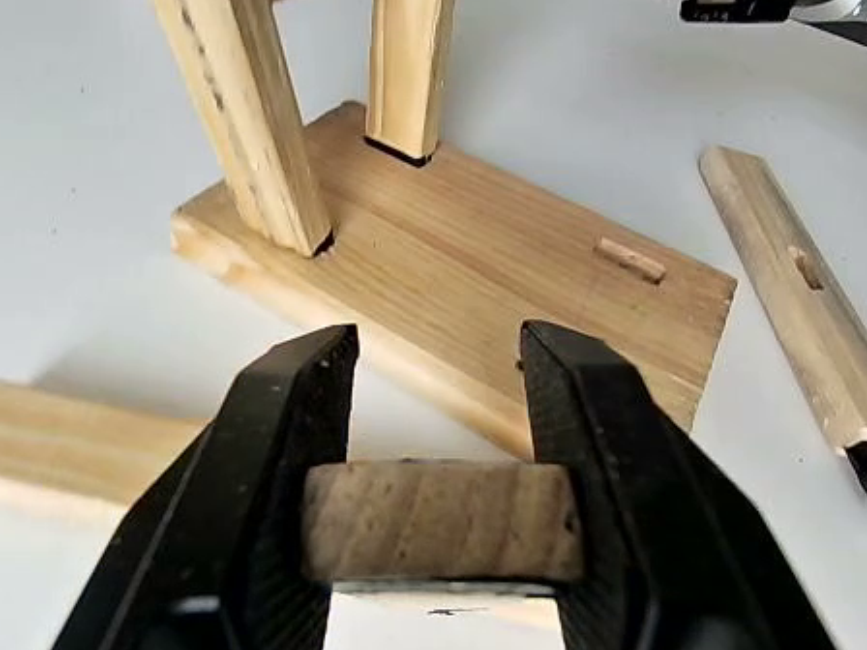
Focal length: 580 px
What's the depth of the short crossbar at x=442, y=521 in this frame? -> Looks like 66 millimeters.
